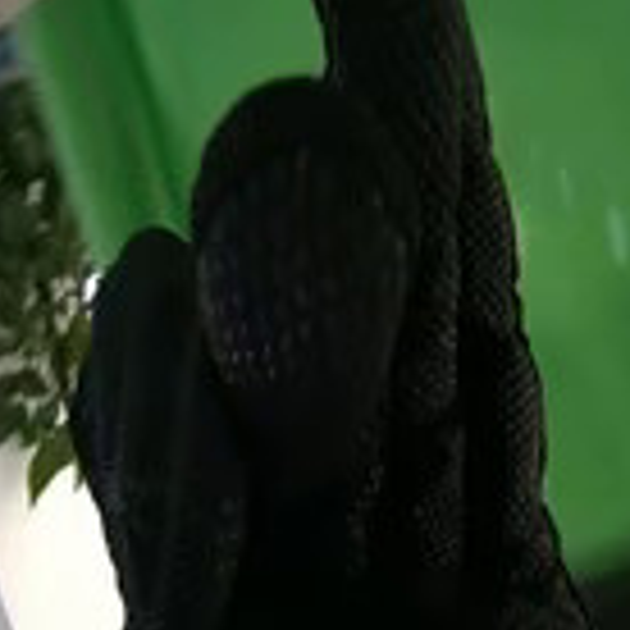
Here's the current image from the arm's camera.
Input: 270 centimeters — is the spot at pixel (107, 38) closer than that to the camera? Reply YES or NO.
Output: YES.
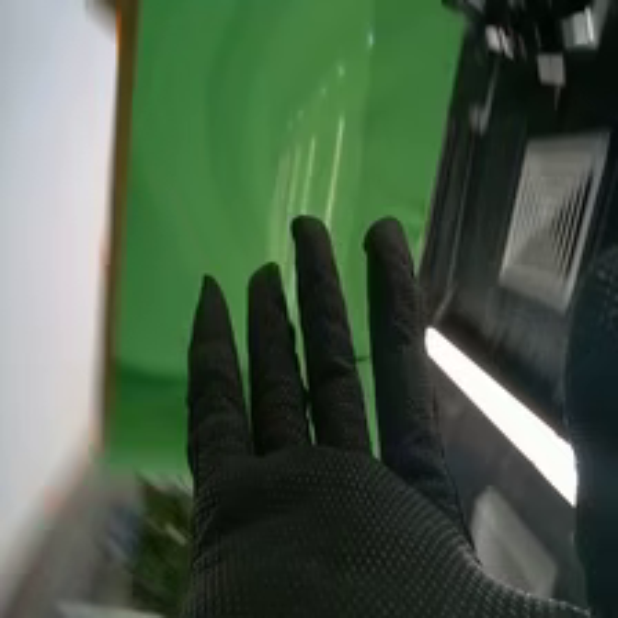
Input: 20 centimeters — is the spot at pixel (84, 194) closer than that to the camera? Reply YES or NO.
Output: NO.
